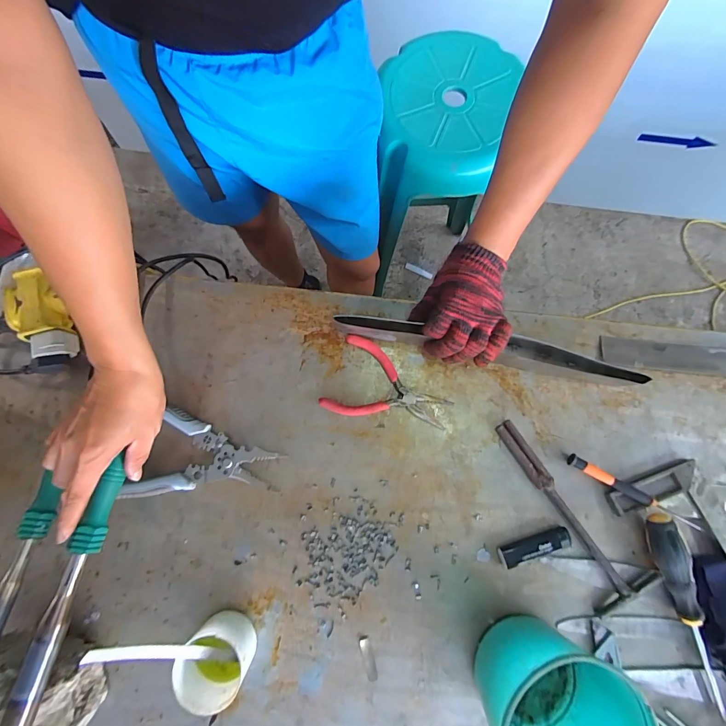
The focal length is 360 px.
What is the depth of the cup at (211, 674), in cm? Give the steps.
Opposite edges: (235, 610), (190, 713)
True span across the line of sight ≈ 11.4 cm
Span in the image = sqrt((235 - 190)^2 + (713 - 610)^2) = 112 px
Depth = focal length * true span / span in the image = 360 * 11.4 / 112 = 36.6 cm
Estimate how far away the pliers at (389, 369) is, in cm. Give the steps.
Opposite edges: (318, 399), (452, 404)
True span across the line of sight ≈ 16.1 cm
Span in the image = sqrt((452 - 318)^2 + (404 - 399)^2) = 134 px
Depth = focal length * true span / span in the image = 360 * 16.1 / 134 = 43.3 cm
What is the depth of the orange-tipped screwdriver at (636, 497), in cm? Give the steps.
Opposite edges: (567, 456), (702, 531)
True span across the line of sight ≈ 17.5 cm
Span in the image = sqrt((702 - 567)^2 + (531 - 456)^2) = 154 px
Depth = focal length * true span / span in the image = 360 * 17.5 / 154 = 40.9 cm
